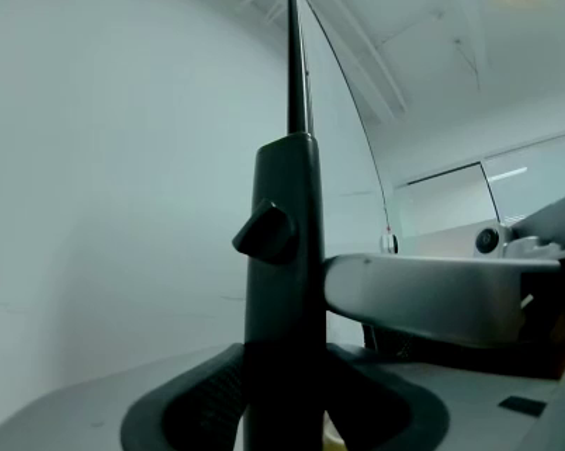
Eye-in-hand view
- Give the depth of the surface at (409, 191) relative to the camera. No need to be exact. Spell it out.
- Two hundred twenty-one centimetres
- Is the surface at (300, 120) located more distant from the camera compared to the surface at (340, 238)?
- No
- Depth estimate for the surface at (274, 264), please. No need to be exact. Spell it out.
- Ten centimetres
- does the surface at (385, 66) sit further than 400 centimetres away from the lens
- No
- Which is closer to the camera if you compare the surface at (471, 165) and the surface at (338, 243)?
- The surface at (338, 243)
